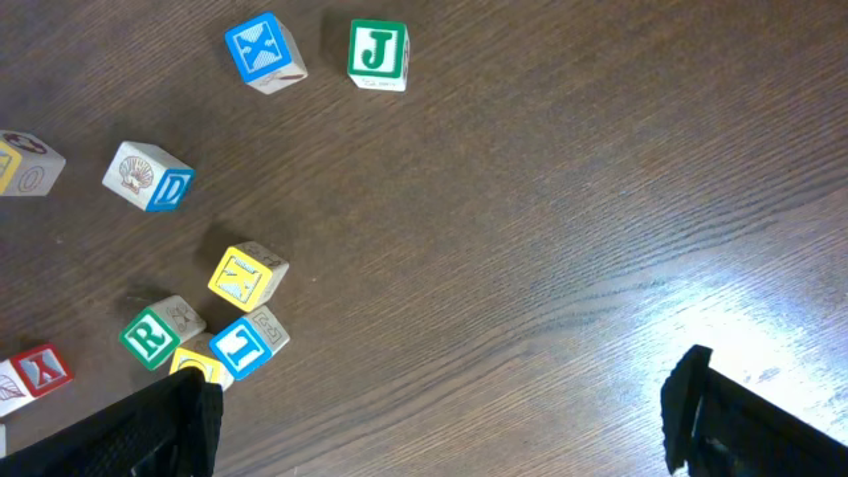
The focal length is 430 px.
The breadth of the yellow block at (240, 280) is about 1 inch.
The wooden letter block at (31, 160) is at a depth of 10 inches.
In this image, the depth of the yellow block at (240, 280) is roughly 10 inches.
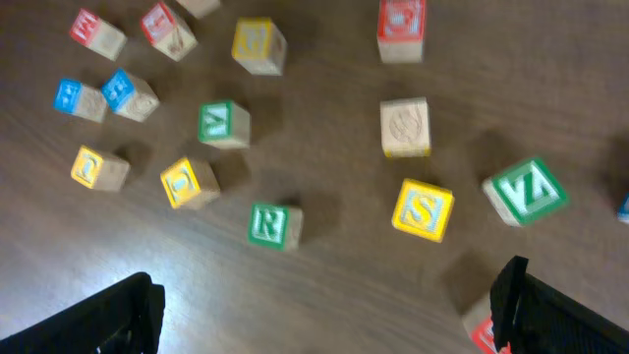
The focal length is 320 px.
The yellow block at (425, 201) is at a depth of 8 inches.
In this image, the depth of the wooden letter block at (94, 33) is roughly 12 inches.
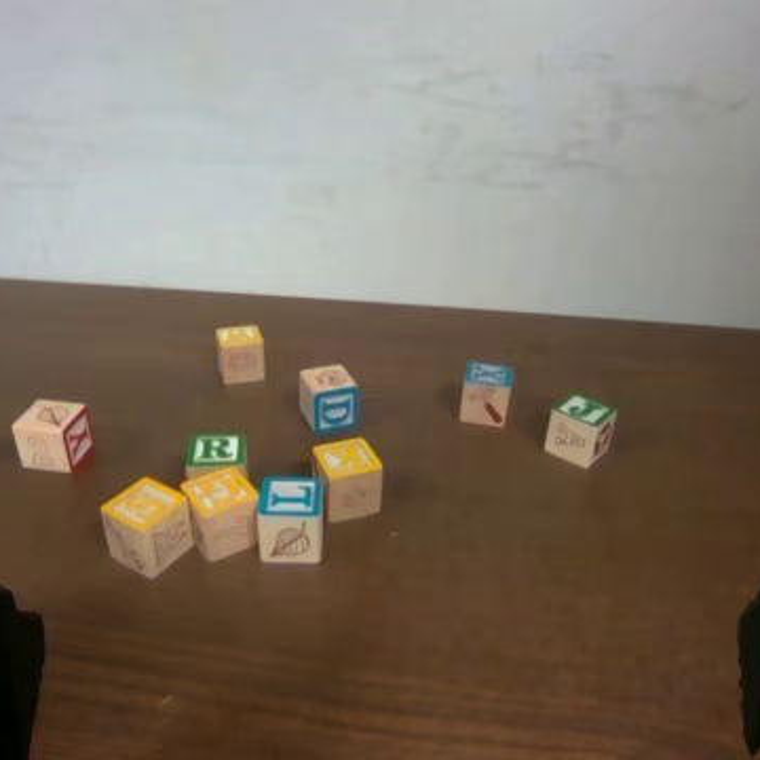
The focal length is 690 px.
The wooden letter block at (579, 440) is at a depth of 16 inches.
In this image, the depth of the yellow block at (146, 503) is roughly 13 inches.
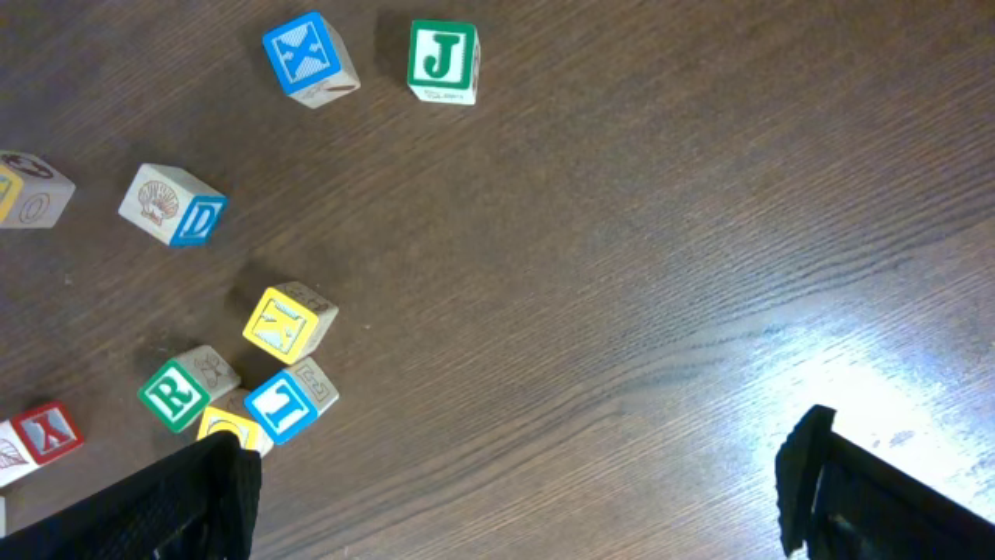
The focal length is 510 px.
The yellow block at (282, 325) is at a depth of 10 inches.
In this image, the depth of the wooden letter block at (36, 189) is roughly 10 inches.
